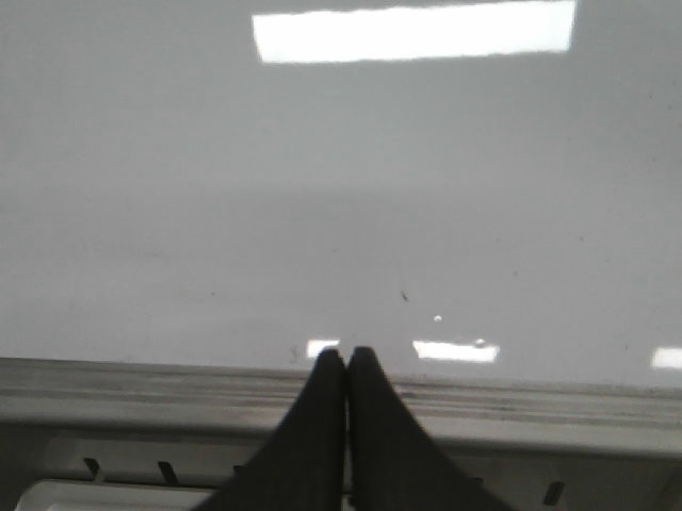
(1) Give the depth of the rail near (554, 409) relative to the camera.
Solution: 160 mm from the camera.
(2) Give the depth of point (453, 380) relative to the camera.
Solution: 165 mm from the camera.
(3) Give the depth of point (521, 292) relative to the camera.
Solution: 174 mm from the camera.
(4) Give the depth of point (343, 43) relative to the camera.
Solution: 185 mm from the camera.
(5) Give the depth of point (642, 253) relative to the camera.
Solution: 175 mm from the camera.
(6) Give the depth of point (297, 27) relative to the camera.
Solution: 186 mm from the camera.
